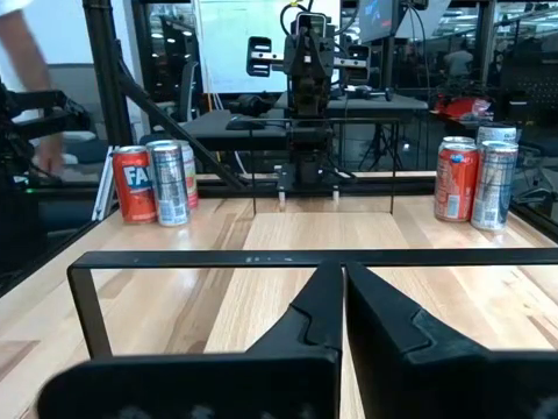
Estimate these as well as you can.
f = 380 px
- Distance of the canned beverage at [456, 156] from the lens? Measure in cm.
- About 59.6 cm from the camera.
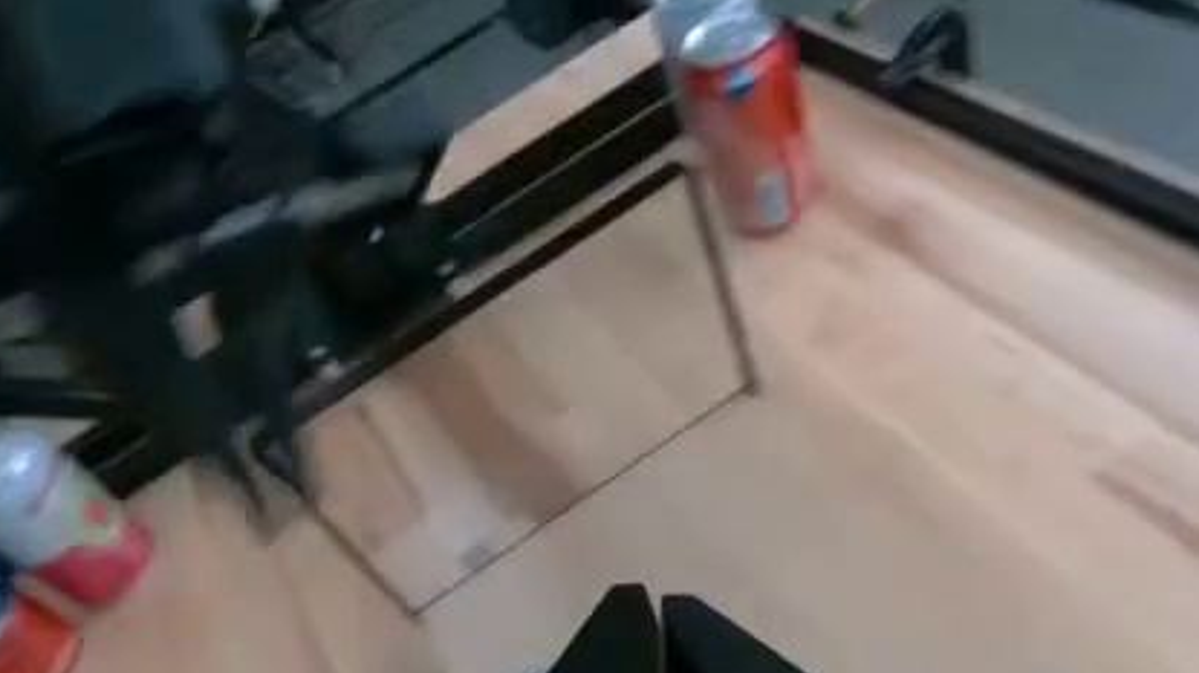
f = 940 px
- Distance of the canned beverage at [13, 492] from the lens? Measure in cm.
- About 51.7 cm from the camera.
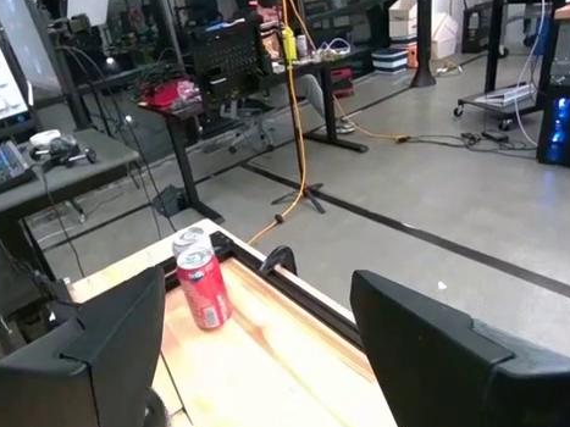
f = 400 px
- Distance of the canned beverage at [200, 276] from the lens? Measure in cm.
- About 58.1 cm from the camera.
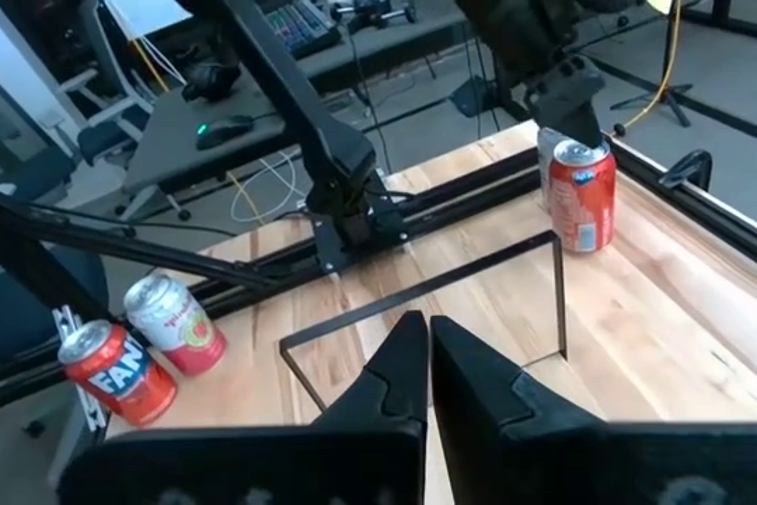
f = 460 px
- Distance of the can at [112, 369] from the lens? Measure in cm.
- About 46.1 cm from the camera.
